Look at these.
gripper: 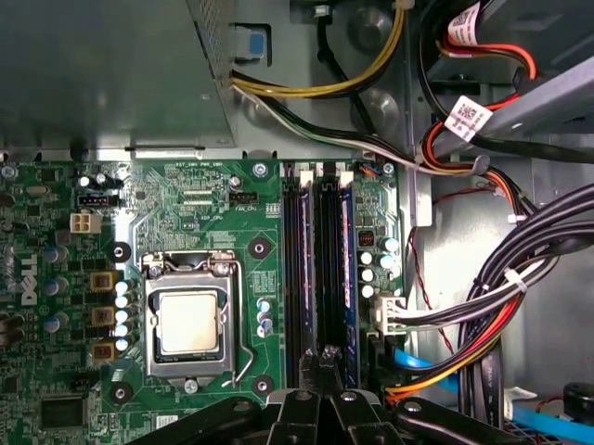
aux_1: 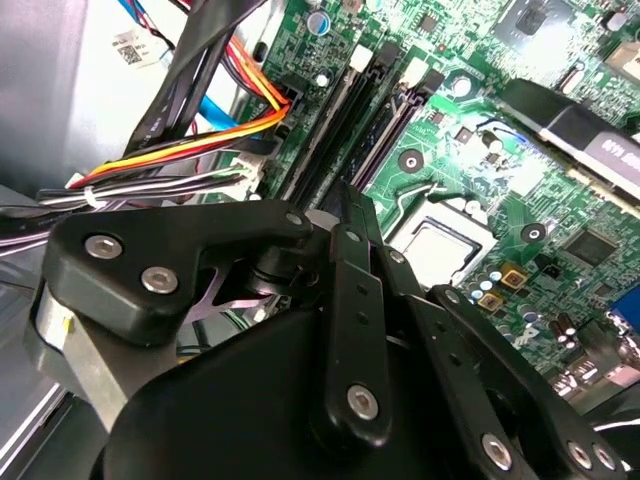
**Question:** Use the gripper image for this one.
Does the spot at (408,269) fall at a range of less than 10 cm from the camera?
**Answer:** no

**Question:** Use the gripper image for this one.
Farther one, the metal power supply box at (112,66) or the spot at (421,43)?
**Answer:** the spot at (421,43)

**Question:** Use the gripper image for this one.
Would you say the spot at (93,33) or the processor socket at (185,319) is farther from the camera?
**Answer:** the processor socket at (185,319)

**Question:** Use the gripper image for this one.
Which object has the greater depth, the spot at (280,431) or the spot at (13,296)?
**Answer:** the spot at (13,296)

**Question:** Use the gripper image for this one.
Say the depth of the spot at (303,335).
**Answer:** approximately 19.6 cm

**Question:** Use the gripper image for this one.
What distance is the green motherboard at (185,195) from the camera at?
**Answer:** approximately 20.1 cm

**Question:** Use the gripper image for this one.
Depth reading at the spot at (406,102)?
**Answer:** approximately 22.3 cm

